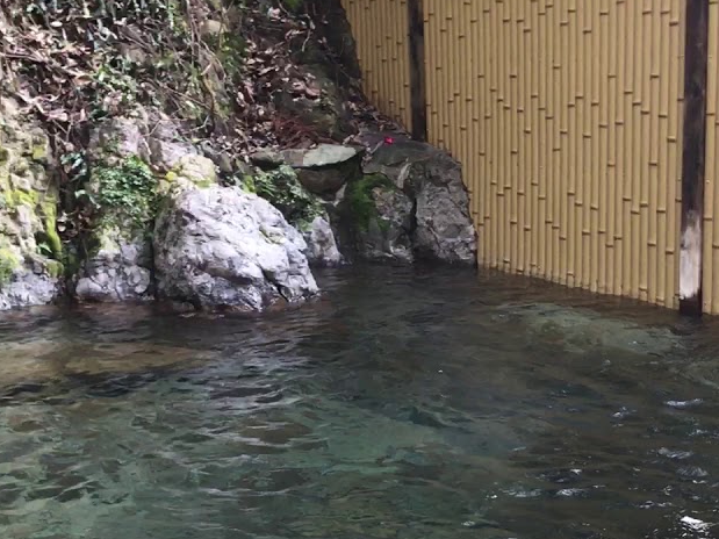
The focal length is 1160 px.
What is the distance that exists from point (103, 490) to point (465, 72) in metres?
5.66

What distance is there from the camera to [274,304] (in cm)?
810

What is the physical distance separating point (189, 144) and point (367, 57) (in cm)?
209

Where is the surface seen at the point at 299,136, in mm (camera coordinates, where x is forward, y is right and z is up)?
(10382, -527, 1173)

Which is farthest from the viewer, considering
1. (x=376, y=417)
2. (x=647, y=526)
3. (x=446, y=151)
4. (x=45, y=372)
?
(x=446, y=151)

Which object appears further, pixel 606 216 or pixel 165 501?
pixel 606 216

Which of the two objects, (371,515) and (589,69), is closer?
(371,515)

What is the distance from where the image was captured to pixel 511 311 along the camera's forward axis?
25.0 ft

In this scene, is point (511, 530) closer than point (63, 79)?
Yes

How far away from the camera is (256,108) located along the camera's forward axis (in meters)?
10.7

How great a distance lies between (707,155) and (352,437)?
3282 mm

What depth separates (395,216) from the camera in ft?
32.0

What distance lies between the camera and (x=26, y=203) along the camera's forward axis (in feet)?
28.9

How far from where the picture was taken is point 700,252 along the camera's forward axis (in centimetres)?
725

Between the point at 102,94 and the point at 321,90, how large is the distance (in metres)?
2.10

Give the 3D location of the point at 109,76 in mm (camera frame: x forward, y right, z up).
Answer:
(9462, -1978, 1535)

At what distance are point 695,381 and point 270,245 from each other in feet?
11.6

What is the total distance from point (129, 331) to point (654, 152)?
358cm

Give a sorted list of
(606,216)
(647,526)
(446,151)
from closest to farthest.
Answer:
(647,526) < (606,216) < (446,151)

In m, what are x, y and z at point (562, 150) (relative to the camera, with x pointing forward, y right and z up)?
(8.45, 1.49, 0.87)

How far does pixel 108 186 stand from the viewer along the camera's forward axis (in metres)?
8.76

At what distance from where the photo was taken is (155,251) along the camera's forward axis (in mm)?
8513

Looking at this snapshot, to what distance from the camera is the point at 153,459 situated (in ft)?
16.5
